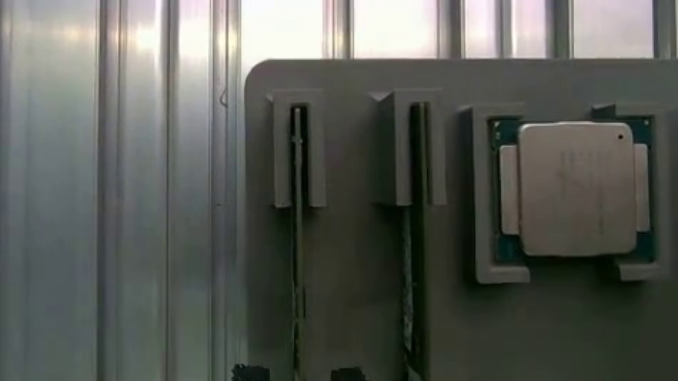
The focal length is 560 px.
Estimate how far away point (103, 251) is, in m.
0.196
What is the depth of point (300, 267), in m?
0.172
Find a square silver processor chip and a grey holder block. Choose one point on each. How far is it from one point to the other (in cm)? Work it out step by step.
Square silver processor chip: at (577, 167), depth ≈ 17.8 cm
Grey holder block: at (491, 271), depth ≈ 18.0 cm
Offset across the image ≈ 4.3 cm
Depth offset = 18.0 - 17.8 = 0.2 cm
Straight-line distance = sqrt(offset across the image^2 + depth offset^2) = sqrt(4.3^2 + 0.2^2) = 4.3 cm
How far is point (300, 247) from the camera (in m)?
0.170
